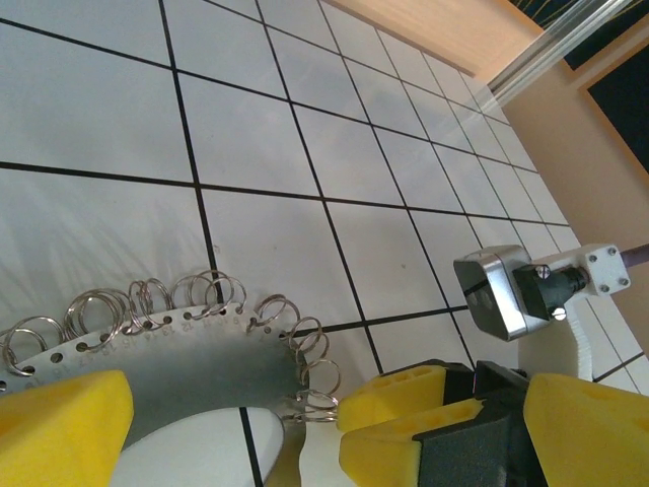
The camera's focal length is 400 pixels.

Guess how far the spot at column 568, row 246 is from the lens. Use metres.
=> 0.572
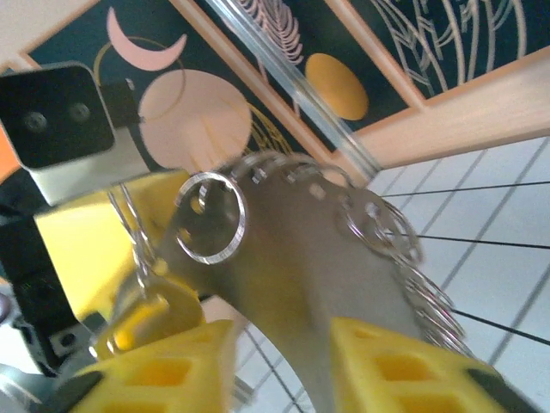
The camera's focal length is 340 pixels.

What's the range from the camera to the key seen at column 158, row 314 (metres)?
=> 0.081
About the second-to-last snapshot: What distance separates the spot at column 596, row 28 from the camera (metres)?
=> 0.662
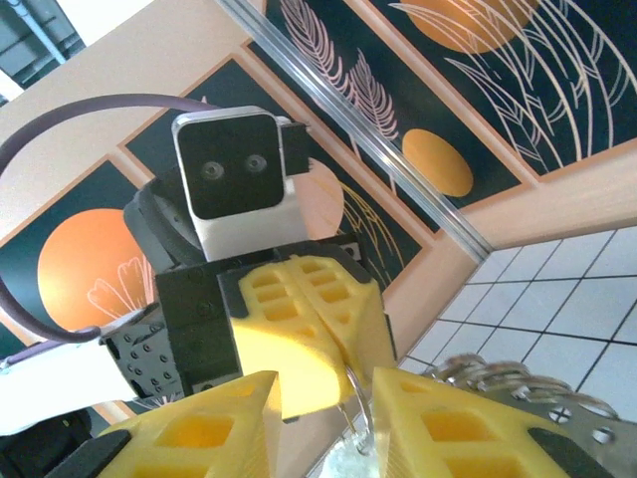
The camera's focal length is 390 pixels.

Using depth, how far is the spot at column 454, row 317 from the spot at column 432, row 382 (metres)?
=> 0.737
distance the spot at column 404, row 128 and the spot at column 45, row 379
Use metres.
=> 0.720
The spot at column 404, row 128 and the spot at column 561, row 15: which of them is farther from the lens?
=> spot at column 404, row 128
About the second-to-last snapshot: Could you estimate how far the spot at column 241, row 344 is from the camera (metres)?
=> 0.707
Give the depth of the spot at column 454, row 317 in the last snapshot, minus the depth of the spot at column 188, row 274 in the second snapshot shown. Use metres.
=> 0.679
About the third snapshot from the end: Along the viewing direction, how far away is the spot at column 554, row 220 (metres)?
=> 0.590
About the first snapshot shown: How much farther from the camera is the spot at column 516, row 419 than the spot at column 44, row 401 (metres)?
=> 0.081
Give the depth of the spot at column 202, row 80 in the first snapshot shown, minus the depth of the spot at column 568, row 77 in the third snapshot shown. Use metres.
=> -0.189
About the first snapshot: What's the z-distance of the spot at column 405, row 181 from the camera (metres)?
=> 0.394
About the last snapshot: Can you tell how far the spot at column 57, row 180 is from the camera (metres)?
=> 0.776
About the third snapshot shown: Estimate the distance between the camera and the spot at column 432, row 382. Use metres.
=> 0.080
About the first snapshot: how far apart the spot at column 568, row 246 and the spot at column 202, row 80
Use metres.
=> 0.536
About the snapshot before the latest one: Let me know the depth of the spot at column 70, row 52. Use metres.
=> 0.706
